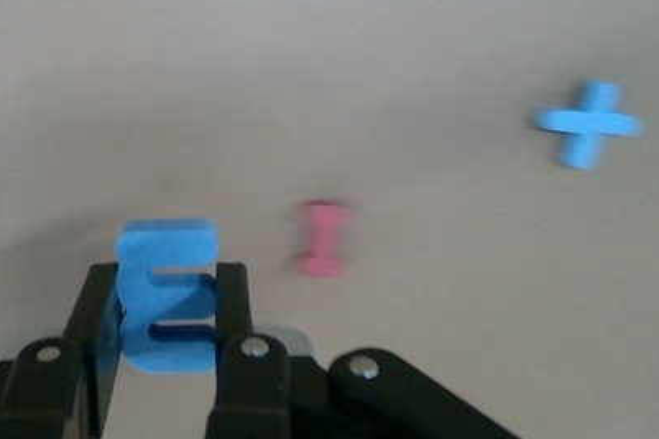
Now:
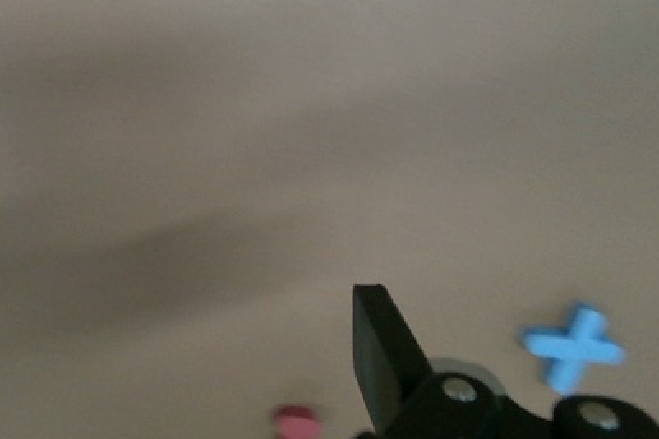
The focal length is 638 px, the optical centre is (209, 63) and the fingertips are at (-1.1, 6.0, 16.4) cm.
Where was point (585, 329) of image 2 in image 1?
[599, 102]
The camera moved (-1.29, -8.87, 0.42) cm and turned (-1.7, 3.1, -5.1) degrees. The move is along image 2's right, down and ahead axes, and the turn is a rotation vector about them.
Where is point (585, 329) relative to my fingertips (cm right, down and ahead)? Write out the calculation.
Same point in image 1: (599, 102)
Lens distortion: small
Corrected for the turn = (599, 102) rotated by (1.7, -3.1, 5.1) degrees = (548, 114)
Parallax in y = 114 − 329 = -215 px
Pixels from centre = 114 − 63 = 51 px
Depth = (focal length × move down − pixels from centre × move ahead) / parallax = (638 × (-8.87) − 51 × 0.42) / (-215) = (-5659.06 − 21.42) / (-215) = -5680.48 / (-215) = 26.4 cm
Right of the camera ≈ 15.7 cm
Down from the camera ≈ 11.2 cm
From the fingertips = (right, down, depth) − fingertips = (15.7, 11.2, 26.4) − (-1.1, 6.0, 16.4) = (16.8, 5.2, 10.0) cm
Between the fingers? no
